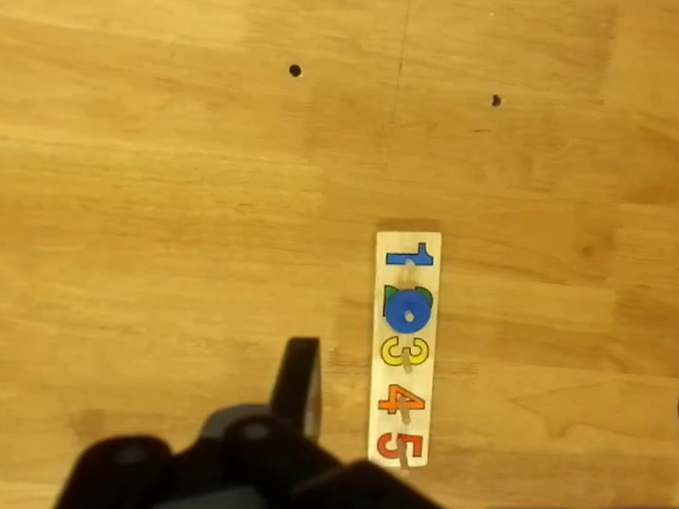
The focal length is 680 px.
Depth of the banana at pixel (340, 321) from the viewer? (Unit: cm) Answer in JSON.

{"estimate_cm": null}

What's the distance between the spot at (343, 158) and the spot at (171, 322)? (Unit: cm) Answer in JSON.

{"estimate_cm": 20.0}

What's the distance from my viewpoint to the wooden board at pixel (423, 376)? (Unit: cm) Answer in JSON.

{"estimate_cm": 59.2}

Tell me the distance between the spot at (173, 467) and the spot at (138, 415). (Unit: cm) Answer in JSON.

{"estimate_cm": 52.3}

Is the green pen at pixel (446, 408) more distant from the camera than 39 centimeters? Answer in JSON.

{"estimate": null}

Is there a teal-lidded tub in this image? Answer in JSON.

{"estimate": false}

